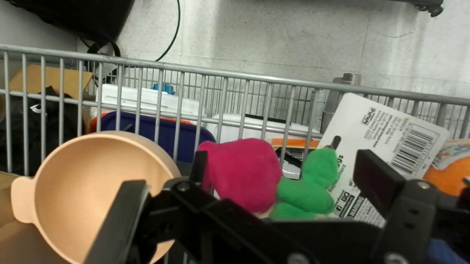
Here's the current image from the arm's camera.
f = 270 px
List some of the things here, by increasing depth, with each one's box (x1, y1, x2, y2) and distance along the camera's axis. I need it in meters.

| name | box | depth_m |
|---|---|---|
| white cardboard product tag | [319, 93, 449, 226] | 0.198 |
| peach plastic bowl | [11, 131, 181, 264] | 0.243 |
| cardboard box | [0, 65, 93, 134] | 0.684 |
| white plastic container | [101, 84, 206, 124] | 0.688 |

